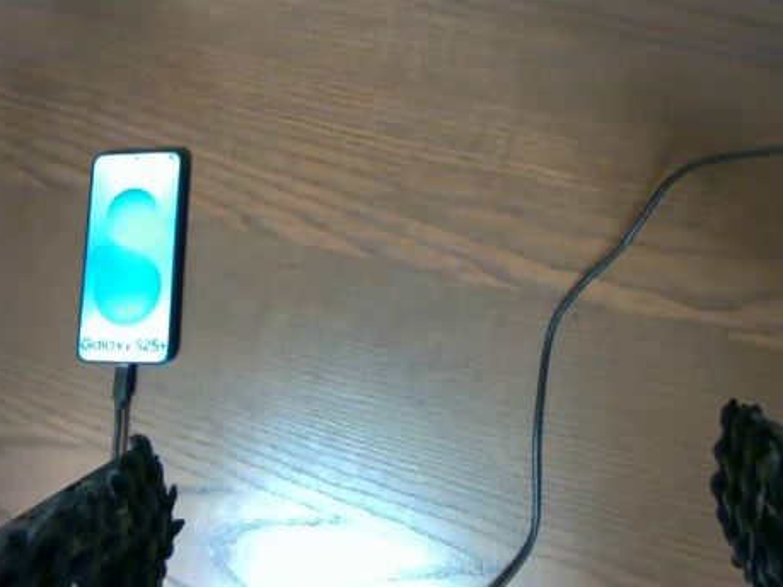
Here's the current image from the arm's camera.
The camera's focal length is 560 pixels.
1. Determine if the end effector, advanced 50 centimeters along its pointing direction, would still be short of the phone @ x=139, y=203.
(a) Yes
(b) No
b
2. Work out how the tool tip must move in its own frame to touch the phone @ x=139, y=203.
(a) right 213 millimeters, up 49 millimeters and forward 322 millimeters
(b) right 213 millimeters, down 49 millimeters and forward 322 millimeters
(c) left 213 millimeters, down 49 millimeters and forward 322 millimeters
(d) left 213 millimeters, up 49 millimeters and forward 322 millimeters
c
